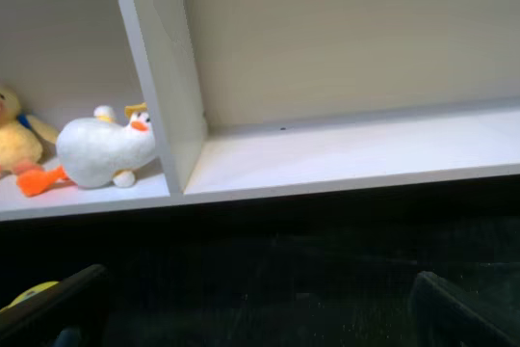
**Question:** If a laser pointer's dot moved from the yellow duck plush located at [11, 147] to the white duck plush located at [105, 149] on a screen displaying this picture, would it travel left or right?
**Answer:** right

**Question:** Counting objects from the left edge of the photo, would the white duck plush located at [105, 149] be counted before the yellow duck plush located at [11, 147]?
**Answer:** no

